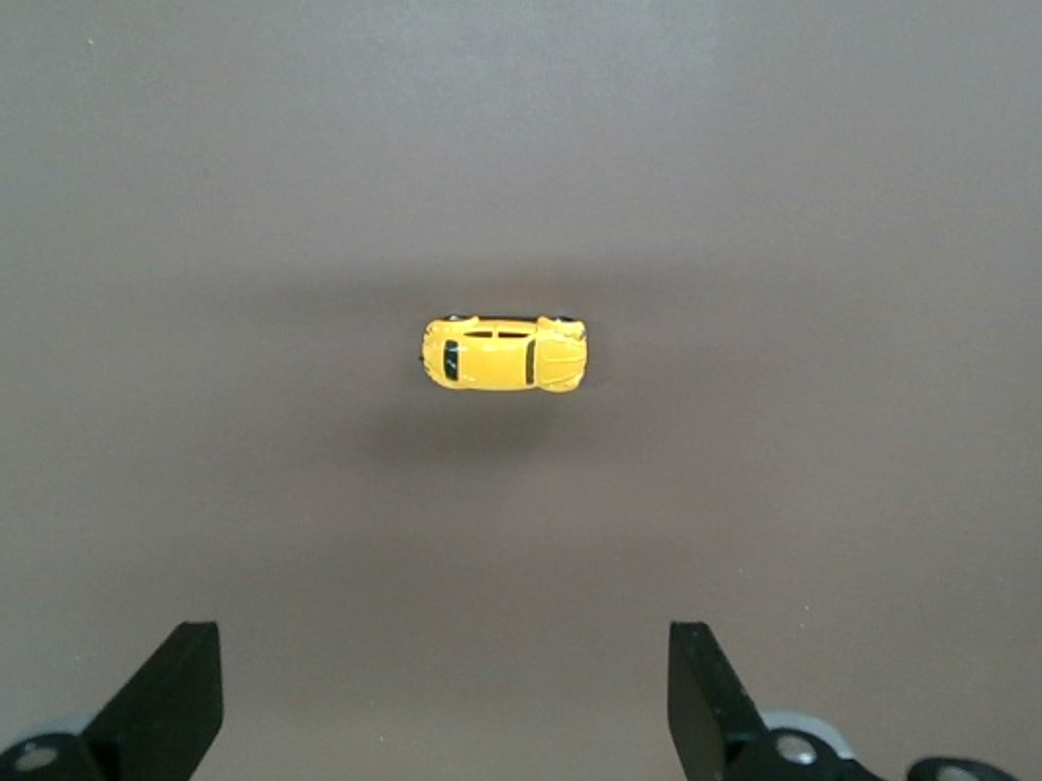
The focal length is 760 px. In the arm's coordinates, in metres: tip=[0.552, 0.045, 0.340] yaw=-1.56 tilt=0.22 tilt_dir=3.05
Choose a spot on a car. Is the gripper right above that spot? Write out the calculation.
Car: at (505, 356)
Going straight down, the gripper lands at: (489, 285)
Offset right in the image ≈ 0.010 m
Offset up in the image ≈ -0.035 m
Image right, in the arm's axes = (cos(yaw), sin(yaw)) = (cos(-1.56), sin(-1.56)) = (0.011, -1.000)
Image up, in the arm's axes = (-sin(yaw), cos(yaw)) = (1.000, 0.011)
Move = offset right · image right + offset up · image up = 0.010 · (0.011, -1.000) + (-0.035) · (1.000, 0.011) = (-0.035, -0.010) m
Target = tip + move = (0.552, 0.045) + (-0.035, -0.010) = (0.517, 0.035) m
Distance to move = √((-0.035)² + (-0.010)²) = 0.036 m
Lined up (within 0.02 m)? 0.036 ≥ 0.02, so no
